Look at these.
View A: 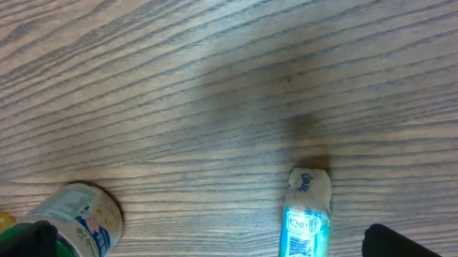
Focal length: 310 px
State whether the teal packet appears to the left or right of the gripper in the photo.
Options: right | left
right
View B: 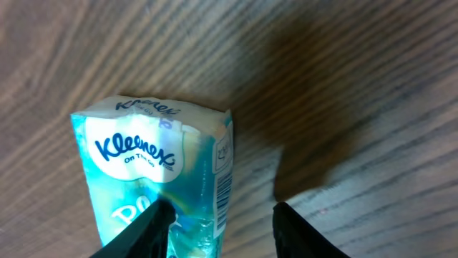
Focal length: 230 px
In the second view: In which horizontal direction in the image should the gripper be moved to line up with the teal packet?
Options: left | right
left
